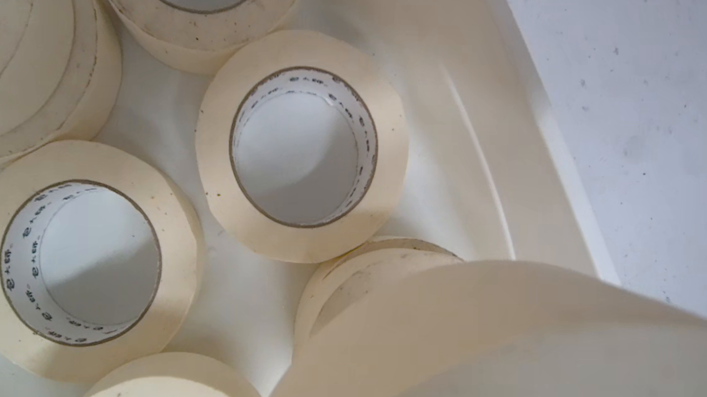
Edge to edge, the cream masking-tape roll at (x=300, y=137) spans eleven centimetres.
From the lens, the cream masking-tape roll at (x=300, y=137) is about twenty-six centimetres away.
